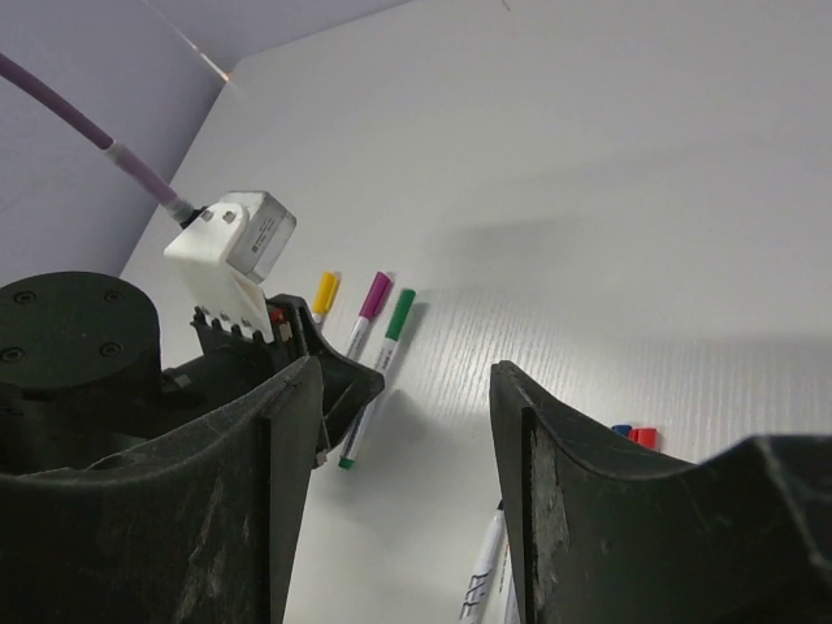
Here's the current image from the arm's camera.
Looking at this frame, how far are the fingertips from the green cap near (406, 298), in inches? 10.0 in.
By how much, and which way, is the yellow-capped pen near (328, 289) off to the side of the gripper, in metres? 0.085 m left.
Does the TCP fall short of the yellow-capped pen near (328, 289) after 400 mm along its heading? No.
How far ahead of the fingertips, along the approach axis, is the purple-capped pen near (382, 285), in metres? 0.201 m.
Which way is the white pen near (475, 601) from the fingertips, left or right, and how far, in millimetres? 31 mm right.
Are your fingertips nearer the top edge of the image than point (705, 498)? Yes.
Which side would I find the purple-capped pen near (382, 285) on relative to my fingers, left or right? Left.
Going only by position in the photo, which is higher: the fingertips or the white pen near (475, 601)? The fingertips.
